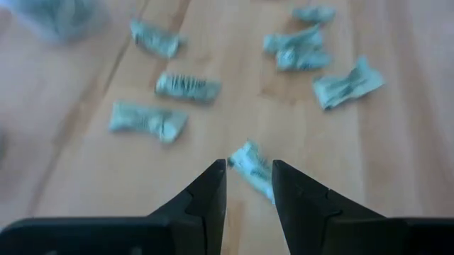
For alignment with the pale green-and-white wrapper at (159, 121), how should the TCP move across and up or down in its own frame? Left: 6.4 cm, up: 0.0 cm
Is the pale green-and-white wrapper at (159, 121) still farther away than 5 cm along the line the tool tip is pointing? Yes
